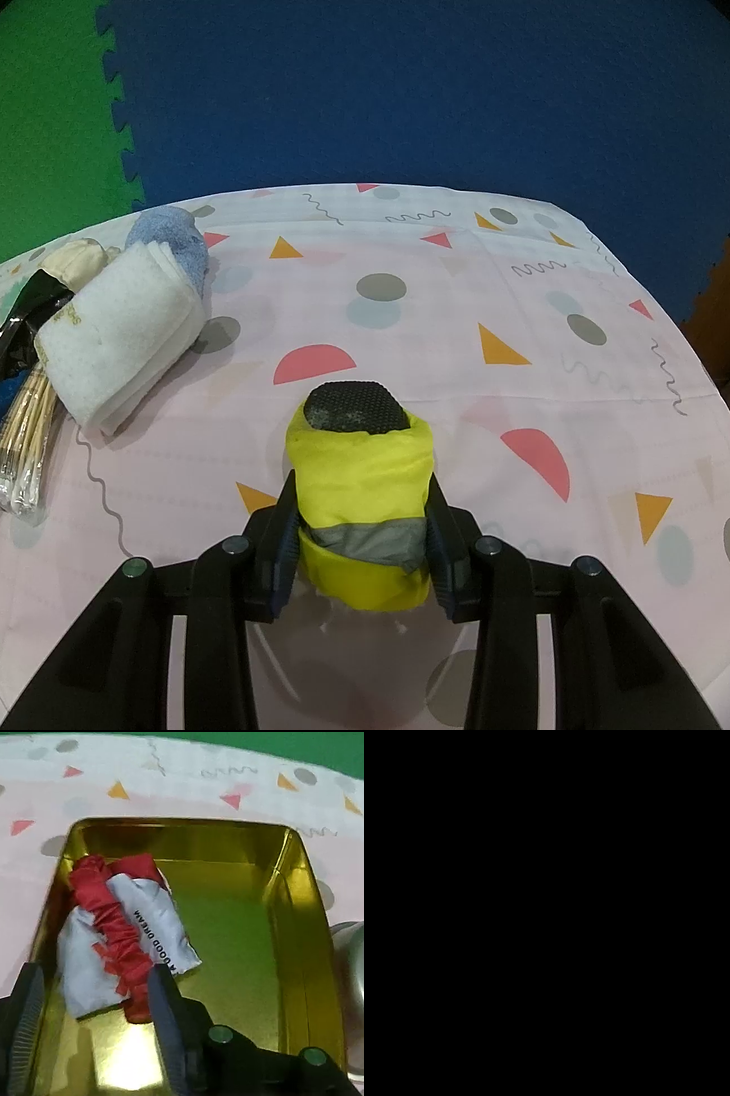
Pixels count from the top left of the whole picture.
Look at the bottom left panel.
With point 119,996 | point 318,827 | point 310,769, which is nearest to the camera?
point 119,996

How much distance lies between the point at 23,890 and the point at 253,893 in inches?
7.35

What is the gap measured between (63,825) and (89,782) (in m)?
0.075

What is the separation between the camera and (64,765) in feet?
1.153

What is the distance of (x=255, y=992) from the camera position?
216 millimetres

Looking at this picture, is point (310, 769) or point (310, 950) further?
point (310, 769)

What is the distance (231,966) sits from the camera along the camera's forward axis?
0.225 meters

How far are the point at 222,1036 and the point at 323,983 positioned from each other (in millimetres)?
126

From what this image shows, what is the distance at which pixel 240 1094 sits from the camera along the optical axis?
64 mm

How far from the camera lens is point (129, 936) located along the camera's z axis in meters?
0.203

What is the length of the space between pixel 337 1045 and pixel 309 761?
361 mm

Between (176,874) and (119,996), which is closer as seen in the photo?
(119,996)

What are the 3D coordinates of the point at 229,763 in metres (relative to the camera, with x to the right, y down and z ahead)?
(0.066, -0.177, 0.366)

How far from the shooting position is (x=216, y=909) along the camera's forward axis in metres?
0.250

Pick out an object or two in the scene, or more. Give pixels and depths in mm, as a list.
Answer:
- gold tray (310,932): 210 mm
- red scrunchie (115,932): 204 mm
- grey-white cloth pouch (150,921): 208 mm

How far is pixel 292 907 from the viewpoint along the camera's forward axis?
24.1 cm

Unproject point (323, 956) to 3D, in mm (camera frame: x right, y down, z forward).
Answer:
(89, 27, 189)

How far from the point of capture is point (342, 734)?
0.345 meters
